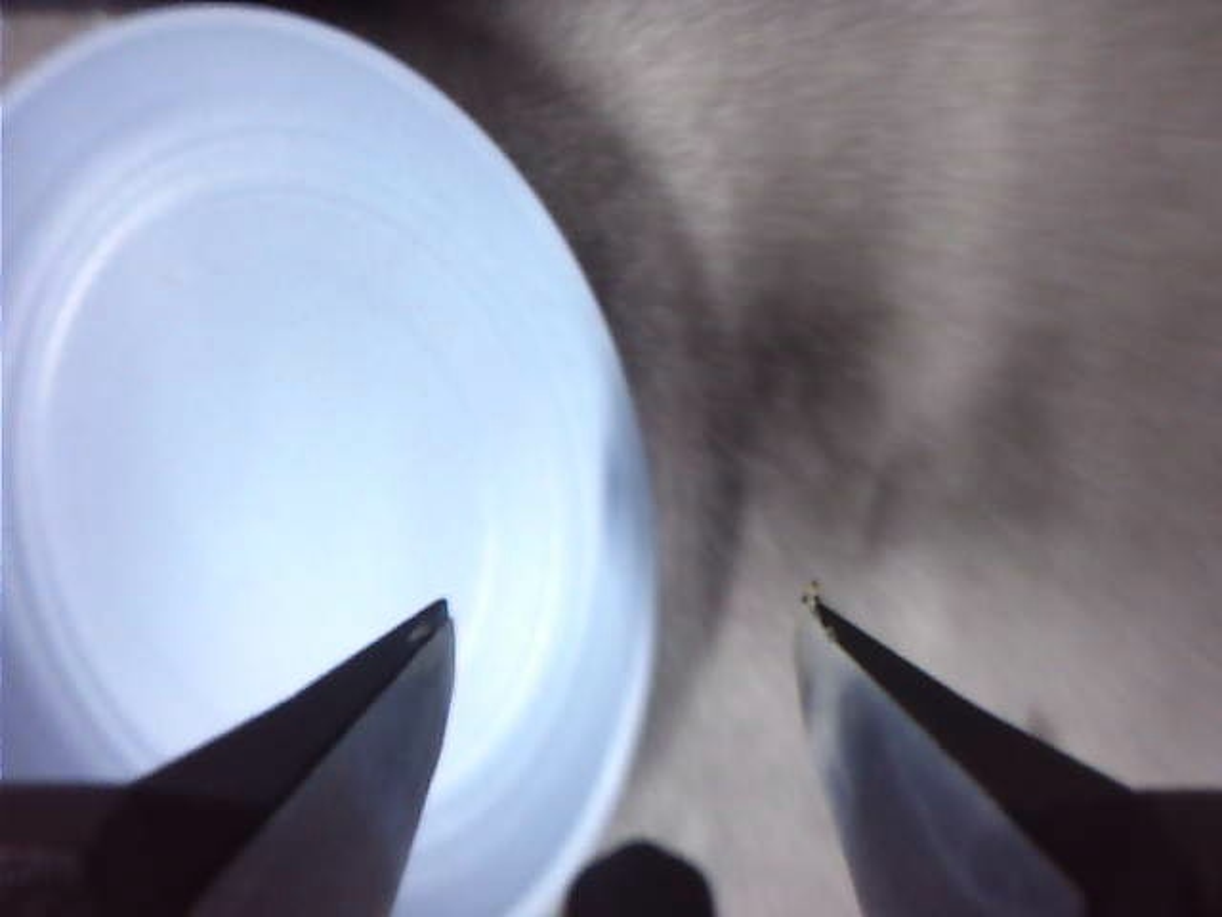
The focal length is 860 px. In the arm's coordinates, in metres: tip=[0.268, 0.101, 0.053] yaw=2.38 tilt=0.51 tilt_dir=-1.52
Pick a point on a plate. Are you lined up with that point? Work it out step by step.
Plate: at (316, 390)
Spot straight below the gripper: (720, 603)
Offset right in the image ≈ -0.093 m
Offset up in the image ≈ 0.041 m
Image right, in the arm's axes = (cos(yaw), sin(yaw)) = (cos(2.38), sin(2.38)) = (-0.724, 0.690)
Image up, in the arm's axes = (-sin(yaw), cos(yaw)) = (-0.690, -0.724)
Move = offset right × image right + offset up × image up = -0.093 × (-0.724, 0.690) + 0.041 × (-0.690, -0.724) = (0.039, -0.094) m
New position = tip + move = (0.268, 0.101) + (0.039, -0.094) = (0.307, 0.007) m
Length of the move = √(0.039² + (-0.094)²) = 0.102 m
Lined up (within 0.02 m)? 0.102 ≥ 0.02, so no
